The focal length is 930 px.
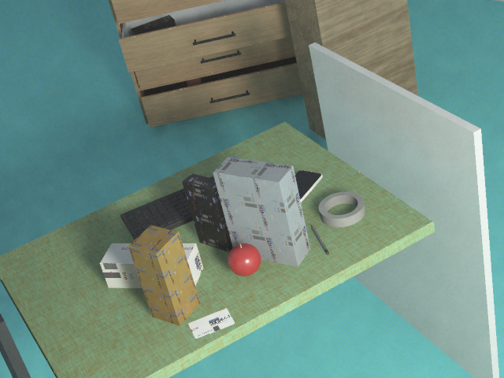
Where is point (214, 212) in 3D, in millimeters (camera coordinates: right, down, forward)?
(-82, 51, 2026)

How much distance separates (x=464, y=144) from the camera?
200.7 cm

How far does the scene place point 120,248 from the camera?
6.728ft

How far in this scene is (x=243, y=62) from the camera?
3.86m

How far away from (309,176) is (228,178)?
14.55 inches

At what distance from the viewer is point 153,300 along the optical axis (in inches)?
74.98

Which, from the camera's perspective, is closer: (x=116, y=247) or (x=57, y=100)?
(x=116, y=247)

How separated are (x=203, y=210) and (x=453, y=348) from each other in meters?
0.87

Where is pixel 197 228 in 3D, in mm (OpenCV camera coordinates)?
(-124, 90, 2105)

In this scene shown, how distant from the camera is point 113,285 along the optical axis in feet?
6.73

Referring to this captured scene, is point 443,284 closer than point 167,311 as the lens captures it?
No

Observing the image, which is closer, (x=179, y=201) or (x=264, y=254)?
(x=264, y=254)

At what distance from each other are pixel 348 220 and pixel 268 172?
0.859 feet

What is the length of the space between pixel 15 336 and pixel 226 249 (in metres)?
1.19

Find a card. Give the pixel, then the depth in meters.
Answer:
(211, 323), 1.892 meters

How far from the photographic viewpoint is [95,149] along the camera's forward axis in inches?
153.42

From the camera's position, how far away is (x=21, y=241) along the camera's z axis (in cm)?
343.0

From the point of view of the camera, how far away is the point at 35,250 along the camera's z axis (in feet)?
7.36
